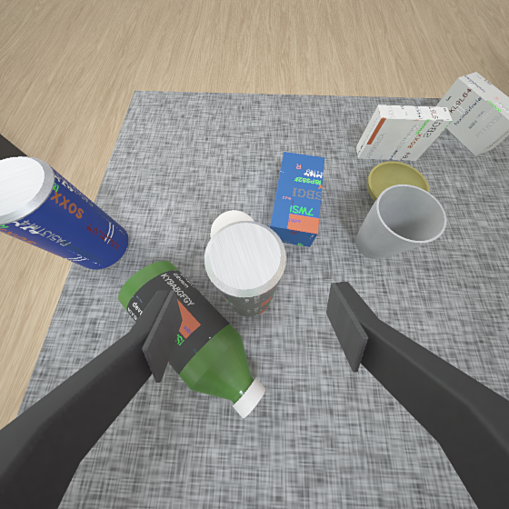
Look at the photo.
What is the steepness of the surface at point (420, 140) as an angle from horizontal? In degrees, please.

90 degrees.

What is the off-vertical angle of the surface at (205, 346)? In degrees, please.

79 degrees.

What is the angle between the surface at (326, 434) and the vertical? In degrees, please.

90 degrees.

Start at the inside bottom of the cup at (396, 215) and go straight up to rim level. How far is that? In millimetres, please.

73 millimetres.

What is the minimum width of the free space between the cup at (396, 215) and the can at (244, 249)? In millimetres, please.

114 millimetres.

